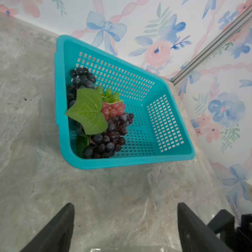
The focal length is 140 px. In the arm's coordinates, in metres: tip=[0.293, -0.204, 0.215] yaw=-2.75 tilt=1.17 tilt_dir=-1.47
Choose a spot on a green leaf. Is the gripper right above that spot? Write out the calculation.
Green leaf: at (88, 111)
Spot straight below the gripper: (57, 224)
Gap right in the image ≈ -0.014 m (as if seen from straight overhead; perspective puts the point's pixel right of the landing spot)
Gap up in the image ≈ 0.142 m
Image right, in the arm's axes = (cos(yaw), sin(yaw)) = (cos(-2.75), sin(-2.75)) = (-0.924, -0.382)
Image up, in the arm's axes = (-sin(yaw), cos(yaw)) = (0.382, -0.924)
Move = gap right × image right + gap up × image up = -0.014 × (-0.924, -0.382) + 0.142 × (0.382, -0.924) = (0.067, -0.126) m
Target = tip + move = (0.293, -0.204) + (0.067, -0.126) = (0.360, -0.330) m
Distance to move = √(0.067² + (-0.126)²) = 0.143 m
Lined up (within 0.02 m)? 0.143 ≥ 0.02, so no
